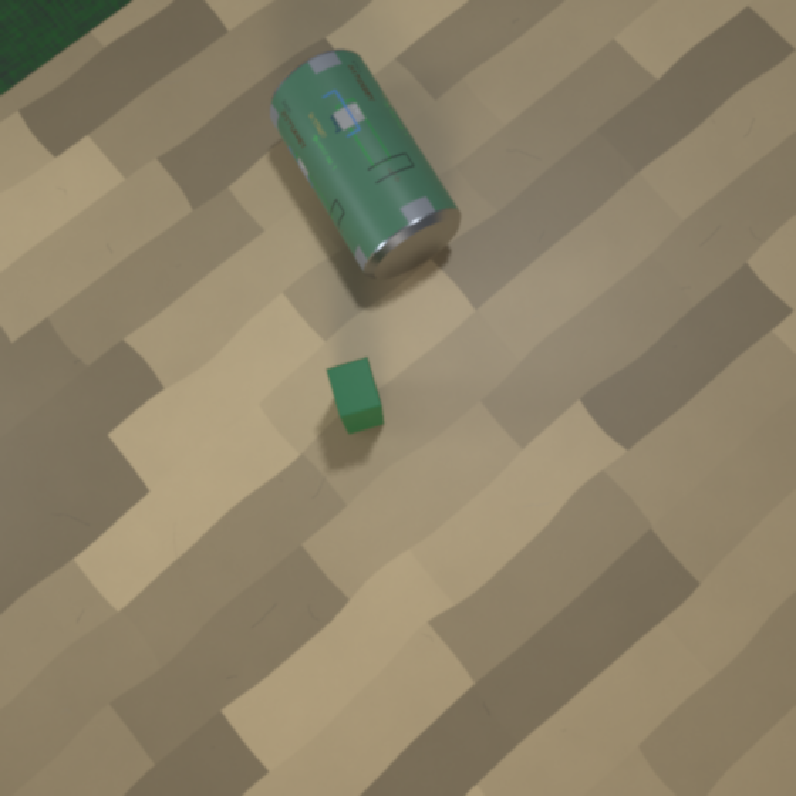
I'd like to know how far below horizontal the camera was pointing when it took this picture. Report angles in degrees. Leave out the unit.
80

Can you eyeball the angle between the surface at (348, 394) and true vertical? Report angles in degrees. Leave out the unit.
90

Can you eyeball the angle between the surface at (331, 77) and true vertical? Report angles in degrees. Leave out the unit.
82

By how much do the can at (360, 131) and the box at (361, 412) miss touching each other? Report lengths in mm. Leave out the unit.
58

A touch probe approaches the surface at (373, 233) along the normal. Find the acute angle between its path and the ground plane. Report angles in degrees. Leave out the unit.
49

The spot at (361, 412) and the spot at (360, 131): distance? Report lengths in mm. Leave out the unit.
158

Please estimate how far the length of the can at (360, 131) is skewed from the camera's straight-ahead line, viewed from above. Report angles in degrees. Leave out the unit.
30

